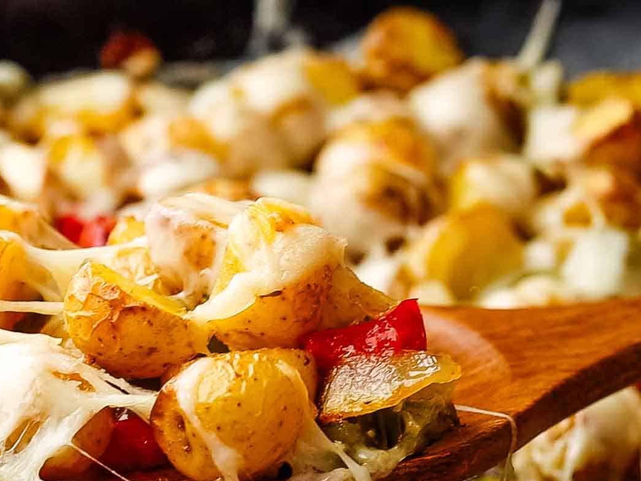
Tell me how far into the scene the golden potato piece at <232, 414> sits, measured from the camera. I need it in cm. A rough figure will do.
Approximately 28 centimeters.
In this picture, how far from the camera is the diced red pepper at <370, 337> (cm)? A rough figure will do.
Approximately 30 centimeters.
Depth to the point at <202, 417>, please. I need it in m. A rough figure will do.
Approximately 0.28 meters.
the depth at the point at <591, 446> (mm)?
Approximately 371 millimeters.
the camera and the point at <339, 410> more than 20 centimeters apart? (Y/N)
Y.
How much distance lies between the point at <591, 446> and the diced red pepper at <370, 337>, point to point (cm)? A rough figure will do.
Approximately 9 centimeters.
